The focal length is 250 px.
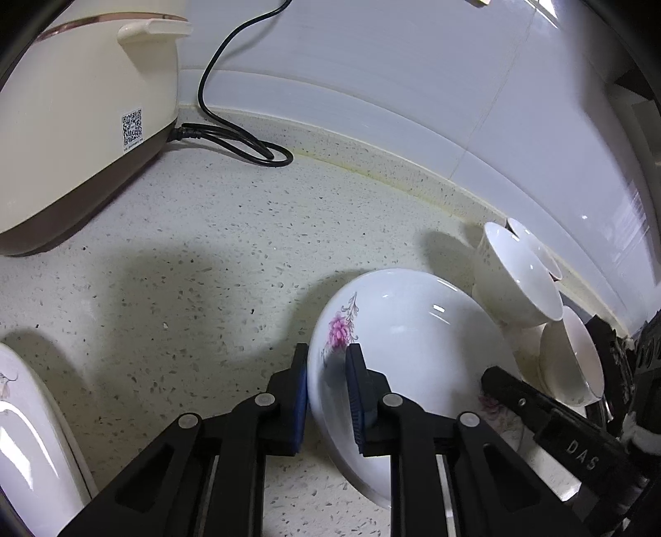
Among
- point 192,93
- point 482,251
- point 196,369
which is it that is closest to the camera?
point 196,369

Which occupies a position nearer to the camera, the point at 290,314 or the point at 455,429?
the point at 455,429

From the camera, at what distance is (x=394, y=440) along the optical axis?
0.065 meters

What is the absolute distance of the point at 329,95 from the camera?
25.0 cm

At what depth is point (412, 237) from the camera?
247 mm

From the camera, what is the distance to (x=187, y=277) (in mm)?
139

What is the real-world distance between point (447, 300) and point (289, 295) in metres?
0.110

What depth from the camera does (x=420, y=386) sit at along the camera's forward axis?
0.138 meters

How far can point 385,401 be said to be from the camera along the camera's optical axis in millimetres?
76

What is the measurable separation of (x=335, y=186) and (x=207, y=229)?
0.498 feet

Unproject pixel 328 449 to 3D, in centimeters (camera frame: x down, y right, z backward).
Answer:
(6.5, 0.1, -8.5)

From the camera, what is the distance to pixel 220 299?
13.8 centimetres

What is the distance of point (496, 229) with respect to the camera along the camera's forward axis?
20.3 centimetres

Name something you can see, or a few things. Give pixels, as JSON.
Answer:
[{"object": "black cord", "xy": [231, 136]}, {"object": "cream rice cooker", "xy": [83, 103]}]

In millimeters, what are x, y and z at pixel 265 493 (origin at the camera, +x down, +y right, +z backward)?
(92, -27, -81)

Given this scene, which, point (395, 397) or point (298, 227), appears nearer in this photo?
point (395, 397)

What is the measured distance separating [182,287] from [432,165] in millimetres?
325

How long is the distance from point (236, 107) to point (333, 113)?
0.418ft
